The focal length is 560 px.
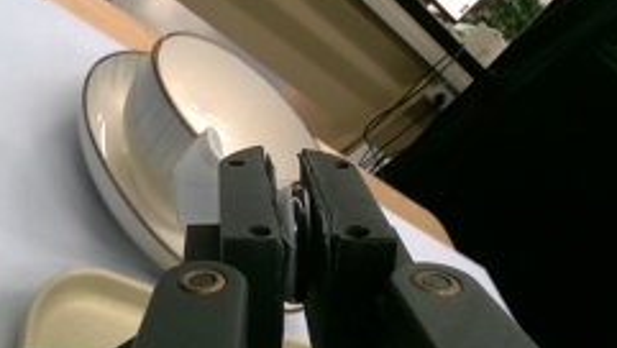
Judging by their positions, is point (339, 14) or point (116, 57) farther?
point (339, 14)

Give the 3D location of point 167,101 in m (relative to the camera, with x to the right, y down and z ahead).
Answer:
(-0.060, -0.031, 0.232)

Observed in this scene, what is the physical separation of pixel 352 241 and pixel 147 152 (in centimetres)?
17.9

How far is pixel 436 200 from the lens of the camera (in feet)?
5.55

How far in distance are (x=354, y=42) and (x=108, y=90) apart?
155.7 cm

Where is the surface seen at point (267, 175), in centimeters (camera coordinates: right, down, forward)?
(-0.9, 0.0, 11.5)

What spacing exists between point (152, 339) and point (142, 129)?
194mm

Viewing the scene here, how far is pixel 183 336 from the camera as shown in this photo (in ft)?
0.20

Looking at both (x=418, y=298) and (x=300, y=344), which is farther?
(x=300, y=344)

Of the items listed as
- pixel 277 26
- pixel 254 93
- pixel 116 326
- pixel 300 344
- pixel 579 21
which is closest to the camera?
pixel 116 326

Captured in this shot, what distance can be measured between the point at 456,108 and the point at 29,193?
164.0cm

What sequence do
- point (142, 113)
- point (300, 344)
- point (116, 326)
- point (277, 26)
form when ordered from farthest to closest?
point (277, 26) > point (300, 344) > point (142, 113) > point (116, 326)

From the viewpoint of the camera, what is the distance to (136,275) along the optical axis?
0.25m

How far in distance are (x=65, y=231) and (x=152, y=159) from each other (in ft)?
0.17

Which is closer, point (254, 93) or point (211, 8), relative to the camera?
point (254, 93)

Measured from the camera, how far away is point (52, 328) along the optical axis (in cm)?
19.1

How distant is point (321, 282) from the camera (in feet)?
0.29

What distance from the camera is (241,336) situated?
6.4cm

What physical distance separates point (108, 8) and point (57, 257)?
0.30m

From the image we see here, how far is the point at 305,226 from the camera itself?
0.329 feet

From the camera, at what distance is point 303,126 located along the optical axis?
32.8cm

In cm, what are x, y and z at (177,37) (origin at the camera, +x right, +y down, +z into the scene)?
(-6.7, -7.1, 28.1)

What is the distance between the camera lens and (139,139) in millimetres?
245
